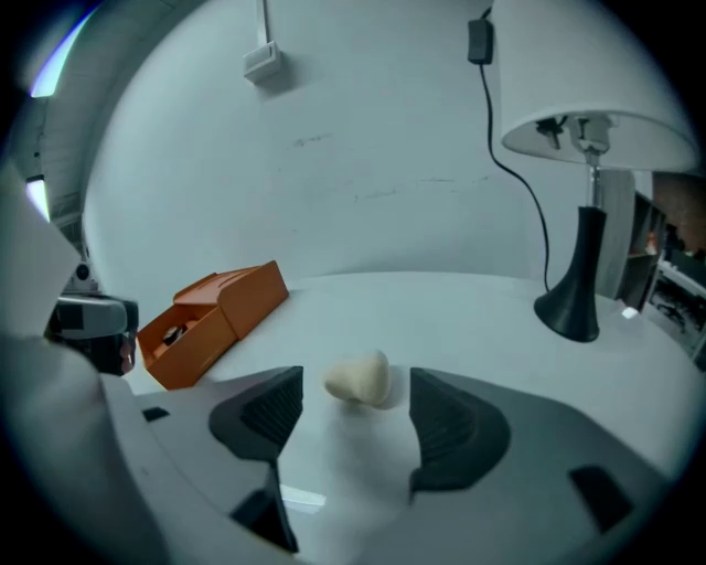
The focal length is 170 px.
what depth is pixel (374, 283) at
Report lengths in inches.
12.4

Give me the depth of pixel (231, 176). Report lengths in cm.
32.5

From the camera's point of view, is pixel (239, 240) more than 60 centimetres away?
Nope.

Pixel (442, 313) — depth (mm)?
197

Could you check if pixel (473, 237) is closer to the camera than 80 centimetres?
Yep.

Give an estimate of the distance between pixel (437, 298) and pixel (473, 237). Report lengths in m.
0.219

